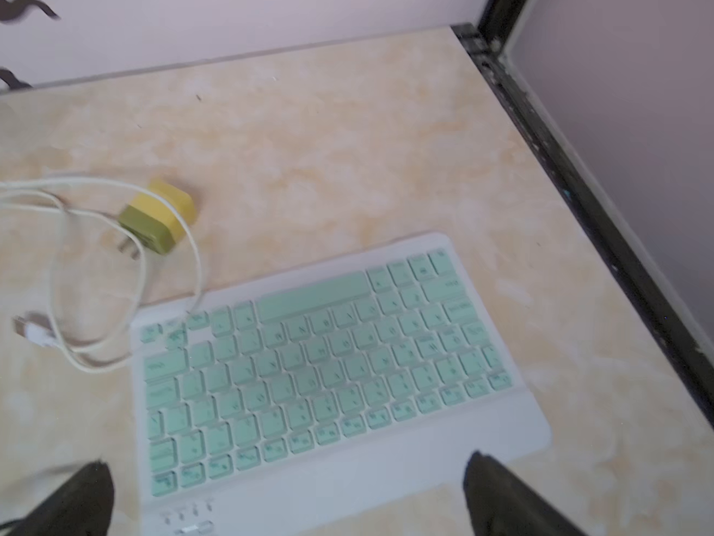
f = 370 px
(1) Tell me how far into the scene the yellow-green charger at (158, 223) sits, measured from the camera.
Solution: 26 centimeters.
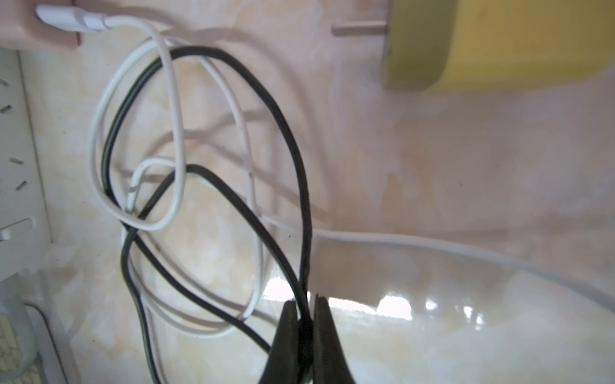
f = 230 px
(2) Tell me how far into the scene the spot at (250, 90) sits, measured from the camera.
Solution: 10 centimeters.
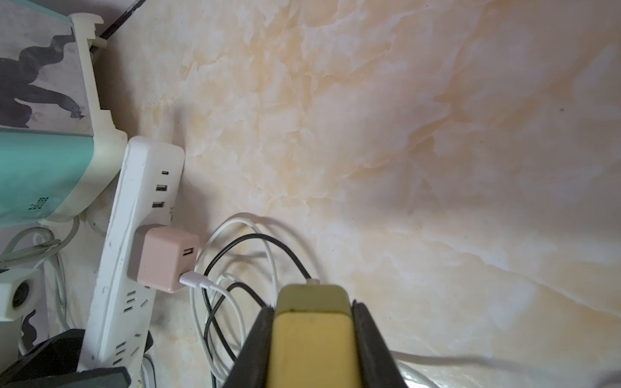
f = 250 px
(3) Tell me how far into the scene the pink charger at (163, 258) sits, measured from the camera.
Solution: 20 centimeters.
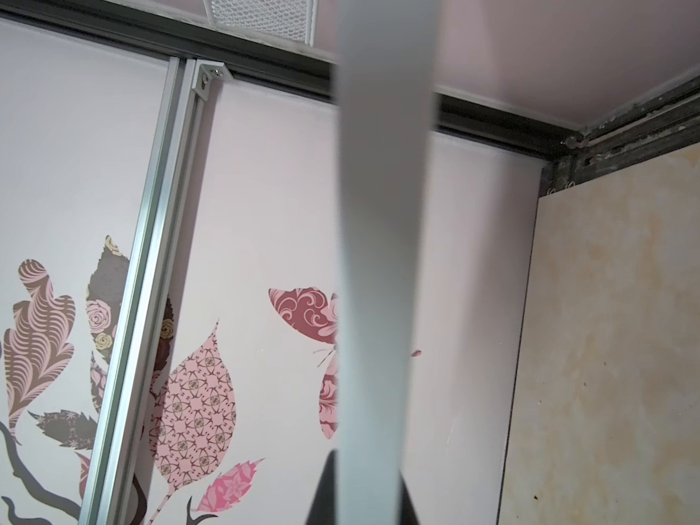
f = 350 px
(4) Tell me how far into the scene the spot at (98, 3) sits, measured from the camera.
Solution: 37 centimeters.
